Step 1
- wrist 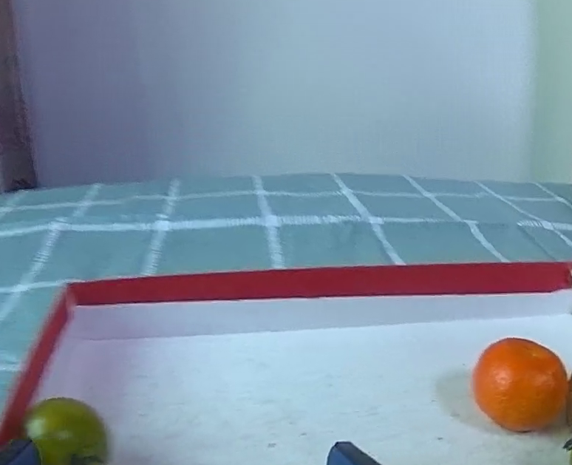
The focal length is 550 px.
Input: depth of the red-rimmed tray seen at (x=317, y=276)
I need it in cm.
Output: 29.6
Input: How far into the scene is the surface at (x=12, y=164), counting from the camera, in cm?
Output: 121.4
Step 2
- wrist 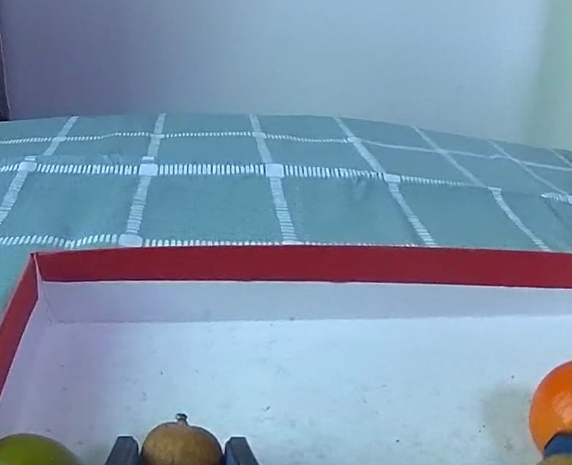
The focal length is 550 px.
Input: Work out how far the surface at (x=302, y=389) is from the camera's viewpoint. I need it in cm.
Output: 20.3
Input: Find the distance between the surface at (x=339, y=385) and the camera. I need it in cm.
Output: 20.7
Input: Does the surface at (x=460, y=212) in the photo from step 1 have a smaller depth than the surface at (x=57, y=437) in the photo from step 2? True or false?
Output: false
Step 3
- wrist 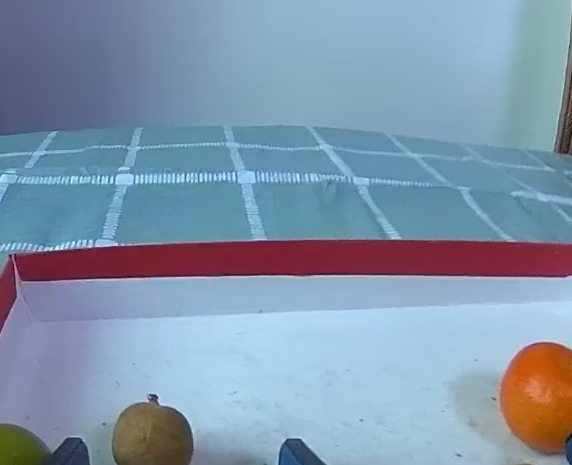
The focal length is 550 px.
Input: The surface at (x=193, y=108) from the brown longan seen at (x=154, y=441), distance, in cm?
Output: 101.8
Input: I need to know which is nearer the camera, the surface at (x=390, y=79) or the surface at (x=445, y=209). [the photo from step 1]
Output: surface at (x=445, y=209)
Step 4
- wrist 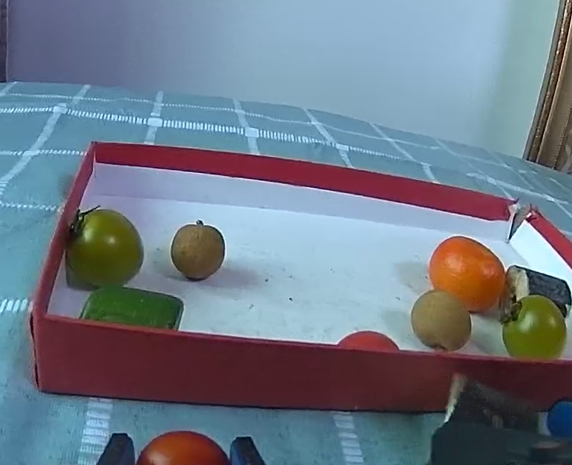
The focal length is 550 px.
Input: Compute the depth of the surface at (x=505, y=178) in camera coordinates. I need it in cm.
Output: 62.8
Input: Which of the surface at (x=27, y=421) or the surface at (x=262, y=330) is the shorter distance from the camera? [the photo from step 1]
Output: surface at (x=27, y=421)
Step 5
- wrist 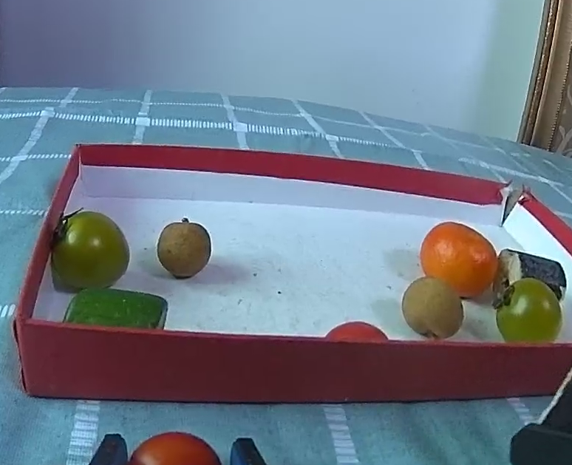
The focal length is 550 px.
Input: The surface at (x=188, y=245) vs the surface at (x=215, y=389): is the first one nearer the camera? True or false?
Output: false
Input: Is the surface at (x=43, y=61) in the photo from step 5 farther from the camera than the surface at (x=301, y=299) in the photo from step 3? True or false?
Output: true
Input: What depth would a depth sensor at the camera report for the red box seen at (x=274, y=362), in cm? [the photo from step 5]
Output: 18.1
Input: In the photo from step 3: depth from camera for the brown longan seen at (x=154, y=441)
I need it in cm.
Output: 14.9
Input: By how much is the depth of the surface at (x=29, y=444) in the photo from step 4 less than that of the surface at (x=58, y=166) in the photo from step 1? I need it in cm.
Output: 109.5
